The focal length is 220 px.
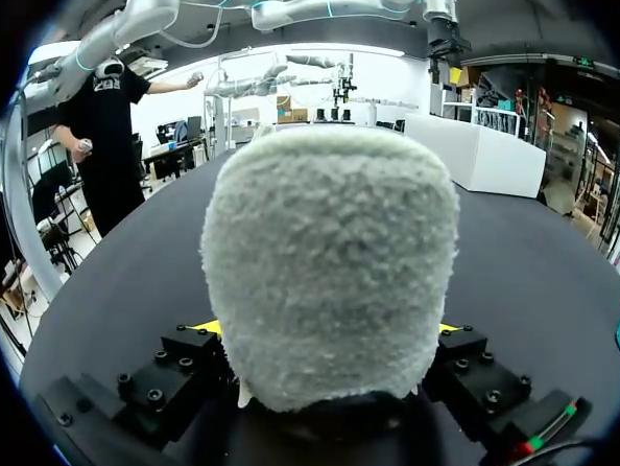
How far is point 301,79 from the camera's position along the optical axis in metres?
1.98

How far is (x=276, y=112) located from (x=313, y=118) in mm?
758

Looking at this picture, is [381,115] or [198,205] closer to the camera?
[198,205]

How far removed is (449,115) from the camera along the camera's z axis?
3516mm

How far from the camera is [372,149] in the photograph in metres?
0.04

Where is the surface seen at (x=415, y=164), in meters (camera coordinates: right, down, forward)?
(0.023, -0.015, 0.042)

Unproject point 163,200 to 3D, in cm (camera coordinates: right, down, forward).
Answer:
(-29.3, -6.6, 36.3)

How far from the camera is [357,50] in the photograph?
3116 millimetres

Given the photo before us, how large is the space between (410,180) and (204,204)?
1.128ft

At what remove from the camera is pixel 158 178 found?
348.7 cm

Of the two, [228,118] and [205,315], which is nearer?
[205,315]

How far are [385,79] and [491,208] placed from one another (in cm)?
442.9

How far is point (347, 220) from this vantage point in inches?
1.67

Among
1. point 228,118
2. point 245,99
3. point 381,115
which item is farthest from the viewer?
point 245,99

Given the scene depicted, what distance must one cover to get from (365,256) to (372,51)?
4.87m

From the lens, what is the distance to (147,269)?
0.18m

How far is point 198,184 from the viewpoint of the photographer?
42.5 cm

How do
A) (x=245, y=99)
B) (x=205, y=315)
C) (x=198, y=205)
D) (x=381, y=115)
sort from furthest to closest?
1. (x=245, y=99)
2. (x=381, y=115)
3. (x=198, y=205)
4. (x=205, y=315)

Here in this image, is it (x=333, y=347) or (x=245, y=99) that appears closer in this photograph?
(x=333, y=347)

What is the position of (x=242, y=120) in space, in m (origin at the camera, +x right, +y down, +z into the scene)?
(-1.393, -2.264, 3.889)

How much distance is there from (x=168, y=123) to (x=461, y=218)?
5.05m

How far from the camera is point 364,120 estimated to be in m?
3.44

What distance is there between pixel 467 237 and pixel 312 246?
25.4 cm
